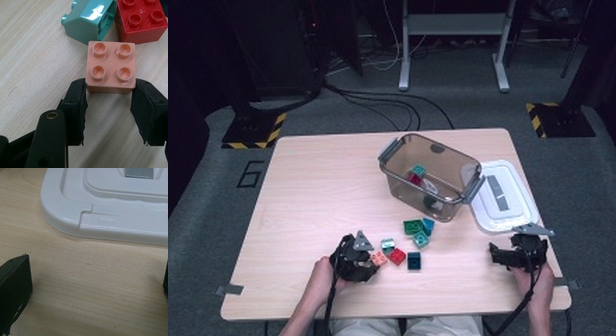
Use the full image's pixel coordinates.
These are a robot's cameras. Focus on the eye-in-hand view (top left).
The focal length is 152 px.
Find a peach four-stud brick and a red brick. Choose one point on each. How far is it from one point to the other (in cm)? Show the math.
Peach four-stud brick: at (111, 67), depth: about 8.5 cm
Red brick: at (140, 19), depth: about 10.3 cm
Offset in the image plane: about 4.2 cm
Depth offset = 10.3 - 8.5 = 1.8 cm
Distance = sqrt(offset in the image plane^2 + depth offset^2) = sqrt(4.2^2 + 1.8^2) = 4.6 cm
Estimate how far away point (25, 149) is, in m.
0.07
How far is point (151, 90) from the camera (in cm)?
7.9
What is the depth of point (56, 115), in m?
0.07
